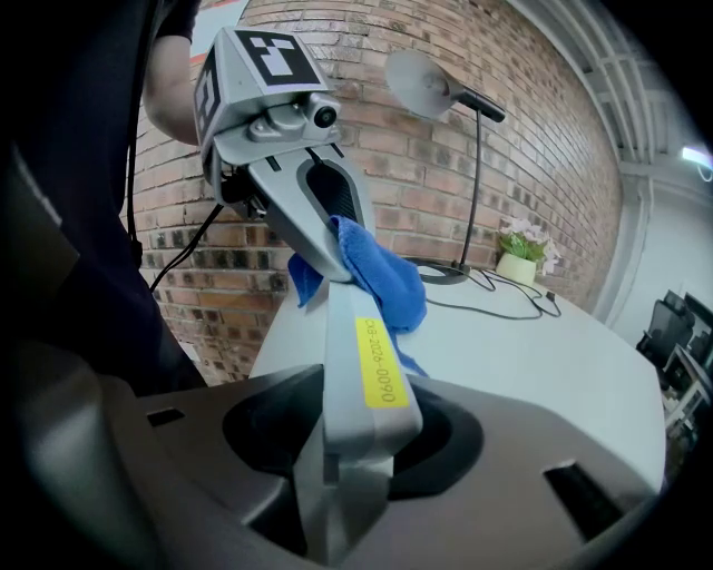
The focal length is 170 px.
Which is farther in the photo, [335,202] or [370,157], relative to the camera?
[370,157]

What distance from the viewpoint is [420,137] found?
1.037ft

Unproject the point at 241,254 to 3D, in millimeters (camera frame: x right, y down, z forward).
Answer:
(-288, -70, 372)

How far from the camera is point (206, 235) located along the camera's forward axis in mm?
335

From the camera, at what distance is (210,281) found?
0.383m

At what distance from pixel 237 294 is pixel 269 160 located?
44.1cm

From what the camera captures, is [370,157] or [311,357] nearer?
[311,357]

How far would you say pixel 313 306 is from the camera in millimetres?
191

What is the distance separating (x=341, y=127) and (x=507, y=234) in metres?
0.551

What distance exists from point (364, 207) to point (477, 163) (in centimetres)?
38.2

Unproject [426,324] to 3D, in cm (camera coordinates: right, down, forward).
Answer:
(8.1, 4.9, 18.2)

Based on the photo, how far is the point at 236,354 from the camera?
0.495 m

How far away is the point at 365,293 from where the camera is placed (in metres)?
0.111

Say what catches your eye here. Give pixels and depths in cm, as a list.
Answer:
- strip [382, 365]: 7.3 cm

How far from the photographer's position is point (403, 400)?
0.188ft

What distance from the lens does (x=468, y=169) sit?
357mm

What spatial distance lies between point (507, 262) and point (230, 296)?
33.01 inches

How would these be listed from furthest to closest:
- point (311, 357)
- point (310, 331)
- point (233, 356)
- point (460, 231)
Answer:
point (233, 356)
point (460, 231)
point (310, 331)
point (311, 357)
